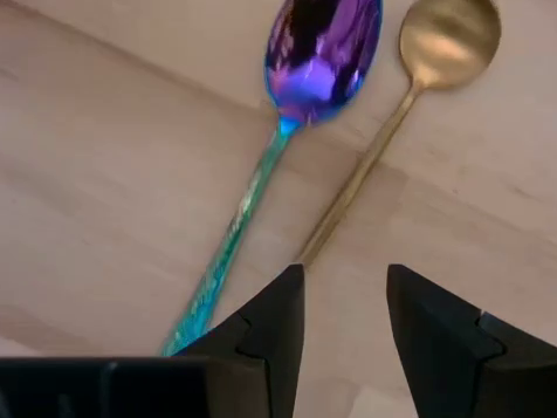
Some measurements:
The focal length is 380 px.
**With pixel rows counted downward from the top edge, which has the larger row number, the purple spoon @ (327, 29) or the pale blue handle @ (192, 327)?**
the pale blue handle

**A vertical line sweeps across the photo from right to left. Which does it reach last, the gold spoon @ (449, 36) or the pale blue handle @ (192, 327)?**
the pale blue handle

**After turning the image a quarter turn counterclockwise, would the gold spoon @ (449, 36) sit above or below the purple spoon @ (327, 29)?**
above

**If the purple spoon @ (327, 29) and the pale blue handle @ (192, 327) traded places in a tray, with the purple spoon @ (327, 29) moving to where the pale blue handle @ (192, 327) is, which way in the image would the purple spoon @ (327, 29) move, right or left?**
left

